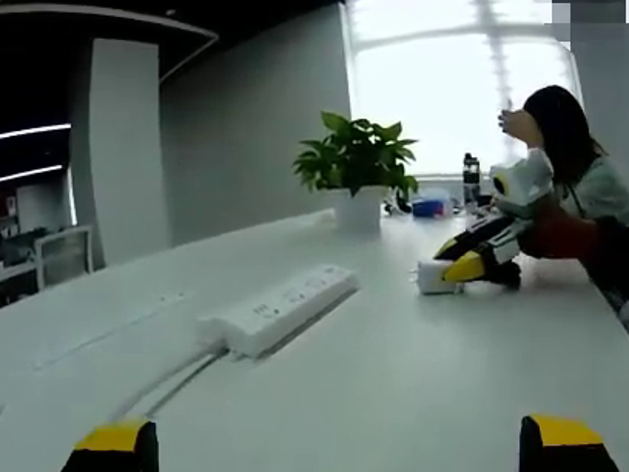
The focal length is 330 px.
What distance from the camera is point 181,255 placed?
846mm

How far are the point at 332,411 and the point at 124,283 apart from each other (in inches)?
23.63

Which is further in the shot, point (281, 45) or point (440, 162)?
point (281, 45)

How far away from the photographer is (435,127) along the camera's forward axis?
7.164 feet

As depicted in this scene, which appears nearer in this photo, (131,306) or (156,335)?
(156,335)

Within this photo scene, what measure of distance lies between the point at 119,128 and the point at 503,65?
3369mm

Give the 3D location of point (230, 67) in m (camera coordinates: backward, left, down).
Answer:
(-3.019, 0.885, -1.782)

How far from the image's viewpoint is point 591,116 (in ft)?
4.866

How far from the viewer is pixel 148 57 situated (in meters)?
2.922

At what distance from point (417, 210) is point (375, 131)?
1.133ft

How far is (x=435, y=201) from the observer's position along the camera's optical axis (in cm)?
110.6

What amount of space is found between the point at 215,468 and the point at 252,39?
3.478 metres

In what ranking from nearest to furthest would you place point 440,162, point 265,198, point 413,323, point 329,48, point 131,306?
point 413,323 < point 131,306 < point 440,162 < point 329,48 < point 265,198

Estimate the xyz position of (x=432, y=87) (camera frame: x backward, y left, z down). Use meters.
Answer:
(-2.134, -0.850, -1.126)

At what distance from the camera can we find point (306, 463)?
153mm

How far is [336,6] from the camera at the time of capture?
2.343 meters

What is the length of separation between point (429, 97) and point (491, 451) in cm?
245.1

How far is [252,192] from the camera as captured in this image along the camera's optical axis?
10.145ft

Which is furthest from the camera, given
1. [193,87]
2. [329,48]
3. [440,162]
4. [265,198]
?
[193,87]

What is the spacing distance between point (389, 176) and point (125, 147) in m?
2.924

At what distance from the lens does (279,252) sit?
74.4 cm

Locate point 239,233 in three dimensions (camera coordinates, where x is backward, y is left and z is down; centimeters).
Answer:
(-112.6, 26.2, -1.1)
